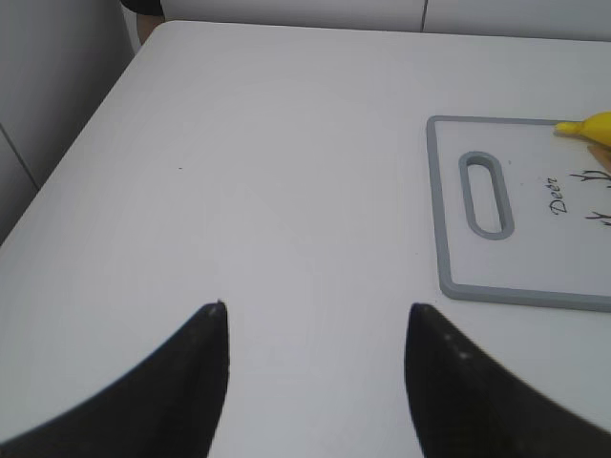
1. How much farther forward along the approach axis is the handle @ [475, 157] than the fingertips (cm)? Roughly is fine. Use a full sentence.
Along where the gripper points, the separation between its tips and the handle @ [475, 157] is 37 centimetres.
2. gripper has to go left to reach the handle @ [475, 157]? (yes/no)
No
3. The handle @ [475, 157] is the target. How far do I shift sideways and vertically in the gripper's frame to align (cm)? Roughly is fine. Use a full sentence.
Aligning the claw with the handle @ [475, 157] in the end effector's frame takes 17 centimetres to the right and 4 centimetres down.
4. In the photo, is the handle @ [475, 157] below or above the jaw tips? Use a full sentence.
In the photo, the handle @ [475, 157] is above the jaw tips.
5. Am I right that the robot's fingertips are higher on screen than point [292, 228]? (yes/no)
No.
